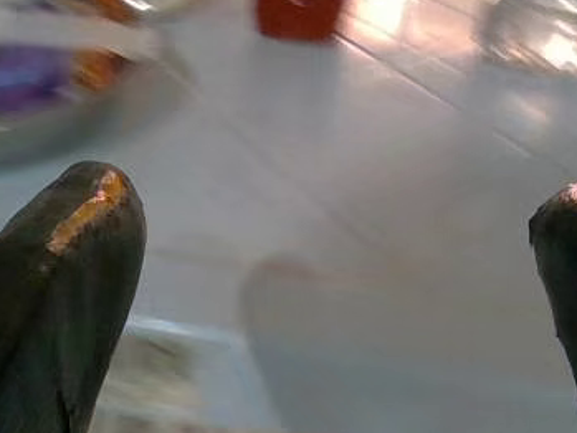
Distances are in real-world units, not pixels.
Between the spot at (x=367, y=27) and the spot at (x=195, y=273), the distance is 0.245 m.
Subtracting the depth of the spot at (x=369, y=222) from that of the spot at (x=367, y=27) gives 0.163 m.
Of the two, the spot at (x=85, y=68) and the spot at (x=195, y=273), the farther is the spot at (x=85, y=68).
In camera coordinates, the spot at (x=101, y=48) has a depth of 0.256 m.
A straight line from the spot at (x=101, y=48) to the spot at (x=109, y=146) would be 0.038 m long.
